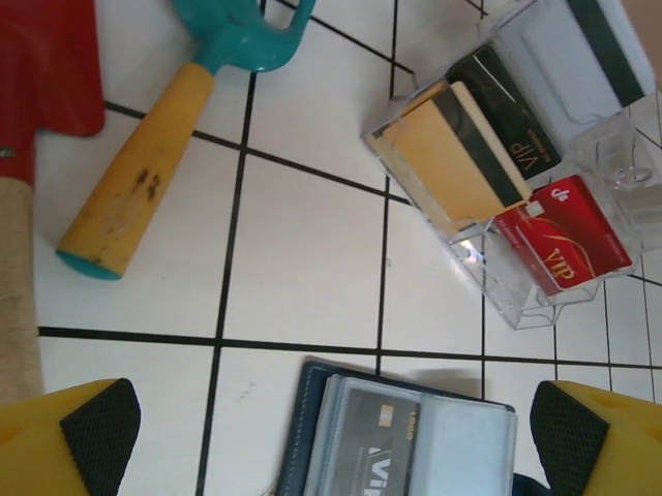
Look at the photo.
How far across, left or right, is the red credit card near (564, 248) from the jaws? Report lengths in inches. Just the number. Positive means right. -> +6.4
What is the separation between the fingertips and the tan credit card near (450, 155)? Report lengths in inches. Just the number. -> 7.6
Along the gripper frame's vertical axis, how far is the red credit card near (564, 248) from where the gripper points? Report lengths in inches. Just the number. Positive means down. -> +2.1
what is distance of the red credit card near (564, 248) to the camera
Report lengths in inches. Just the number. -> 11.2
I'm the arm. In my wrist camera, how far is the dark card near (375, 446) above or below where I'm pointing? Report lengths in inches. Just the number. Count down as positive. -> +4.8
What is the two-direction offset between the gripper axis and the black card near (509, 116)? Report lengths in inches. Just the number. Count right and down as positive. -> +4.1, -1.4
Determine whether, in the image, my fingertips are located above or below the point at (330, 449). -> above
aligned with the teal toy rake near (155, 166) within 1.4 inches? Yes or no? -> no
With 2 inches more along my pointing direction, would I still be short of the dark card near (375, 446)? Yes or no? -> yes
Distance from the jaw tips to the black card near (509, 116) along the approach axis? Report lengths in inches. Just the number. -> 7.1
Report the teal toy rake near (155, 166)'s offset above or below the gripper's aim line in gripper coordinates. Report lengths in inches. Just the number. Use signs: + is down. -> -1.1
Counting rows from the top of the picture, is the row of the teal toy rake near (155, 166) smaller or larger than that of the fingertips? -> smaller
